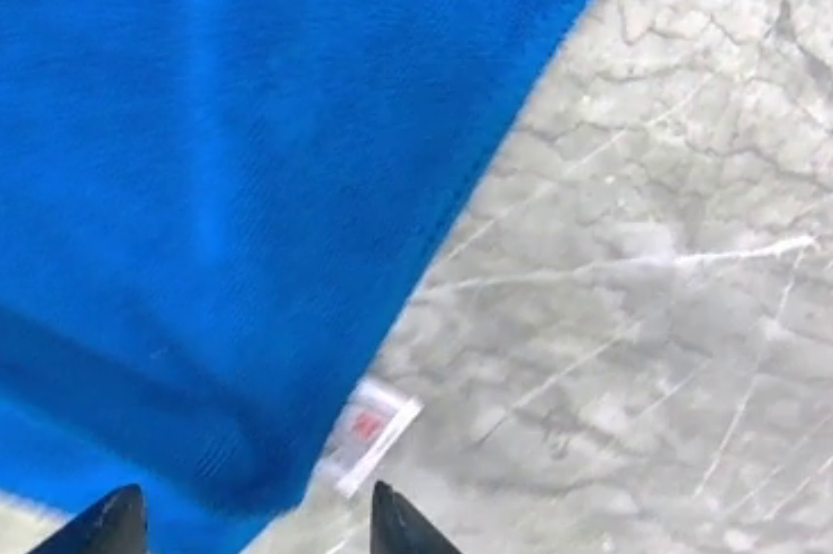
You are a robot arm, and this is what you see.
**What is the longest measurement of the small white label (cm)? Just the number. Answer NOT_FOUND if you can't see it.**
2.8

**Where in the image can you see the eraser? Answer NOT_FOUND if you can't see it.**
NOT_FOUND

